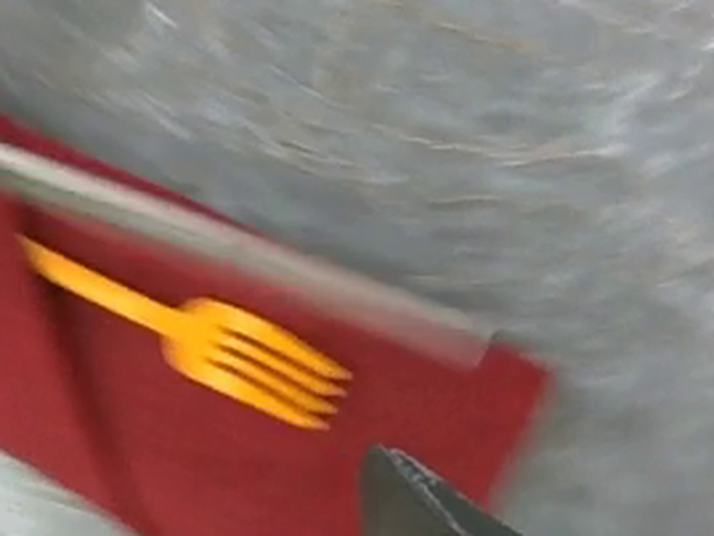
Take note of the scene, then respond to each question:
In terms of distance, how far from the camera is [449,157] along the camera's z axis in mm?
326

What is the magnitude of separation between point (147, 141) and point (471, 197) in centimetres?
10.0

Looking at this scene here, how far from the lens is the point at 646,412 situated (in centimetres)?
32.0

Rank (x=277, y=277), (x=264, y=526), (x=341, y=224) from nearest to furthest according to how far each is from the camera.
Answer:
(x=264, y=526) < (x=277, y=277) < (x=341, y=224)

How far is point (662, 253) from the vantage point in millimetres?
326

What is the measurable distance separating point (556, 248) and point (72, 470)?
6.16 inches

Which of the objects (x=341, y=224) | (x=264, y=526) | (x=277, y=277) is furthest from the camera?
(x=341, y=224)

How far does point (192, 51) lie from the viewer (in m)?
0.33

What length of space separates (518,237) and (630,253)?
0.106ft

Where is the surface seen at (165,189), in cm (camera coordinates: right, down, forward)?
(-5.9, -2.4, 32.1)

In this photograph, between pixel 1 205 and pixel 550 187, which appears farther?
pixel 550 187

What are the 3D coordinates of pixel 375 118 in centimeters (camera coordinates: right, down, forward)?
(0.5, -4.5, 32.7)

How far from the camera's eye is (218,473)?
11.08 inches

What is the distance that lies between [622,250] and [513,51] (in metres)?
0.07

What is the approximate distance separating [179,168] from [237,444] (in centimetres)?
9.2

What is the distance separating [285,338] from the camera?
28.4cm

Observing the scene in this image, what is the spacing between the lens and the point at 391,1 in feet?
1.09

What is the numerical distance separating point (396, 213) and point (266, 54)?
0.210 feet

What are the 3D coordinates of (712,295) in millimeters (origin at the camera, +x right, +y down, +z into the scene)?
(102, 9, 325)

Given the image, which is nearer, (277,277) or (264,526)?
(264,526)

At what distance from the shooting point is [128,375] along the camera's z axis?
286 millimetres

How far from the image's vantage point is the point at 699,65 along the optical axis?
0.33m

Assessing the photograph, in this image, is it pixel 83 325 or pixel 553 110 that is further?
pixel 553 110
